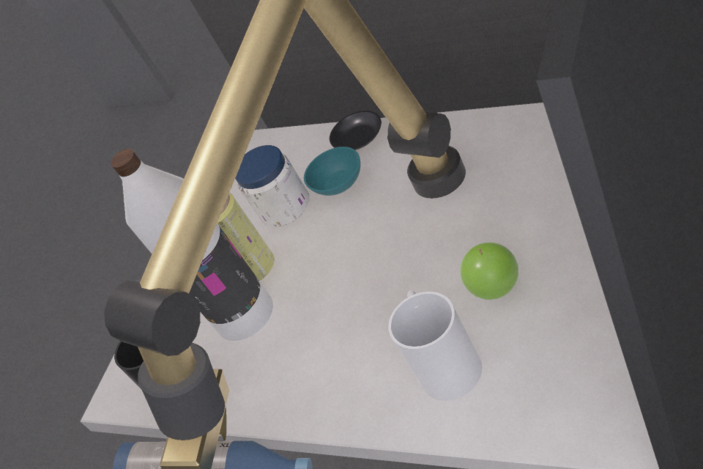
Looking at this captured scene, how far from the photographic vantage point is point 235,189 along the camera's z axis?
1.457 m

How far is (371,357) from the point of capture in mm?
1128

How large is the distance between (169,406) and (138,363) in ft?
1.132

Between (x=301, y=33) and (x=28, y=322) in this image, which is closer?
(x=301, y=33)

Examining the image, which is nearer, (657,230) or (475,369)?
(657,230)

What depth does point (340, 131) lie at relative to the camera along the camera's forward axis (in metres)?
1.436

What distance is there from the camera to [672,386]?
821 millimetres

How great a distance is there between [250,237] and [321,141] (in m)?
0.272

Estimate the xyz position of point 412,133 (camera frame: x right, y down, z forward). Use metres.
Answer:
(0.080, -0.132, 1.191)

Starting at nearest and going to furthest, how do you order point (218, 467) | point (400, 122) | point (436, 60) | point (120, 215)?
point (218, 467) → point (400, 122) → point (436, 60) → point (120, 215)

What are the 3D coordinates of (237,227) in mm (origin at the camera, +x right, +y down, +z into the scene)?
(-153, -9, 1226)

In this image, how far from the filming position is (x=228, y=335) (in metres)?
1.230

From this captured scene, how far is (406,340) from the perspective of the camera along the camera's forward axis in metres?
1.046

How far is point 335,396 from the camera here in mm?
1111

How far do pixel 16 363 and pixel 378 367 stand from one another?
1946mm

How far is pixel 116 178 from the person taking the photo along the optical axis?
10.481ft

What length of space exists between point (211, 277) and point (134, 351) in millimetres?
148
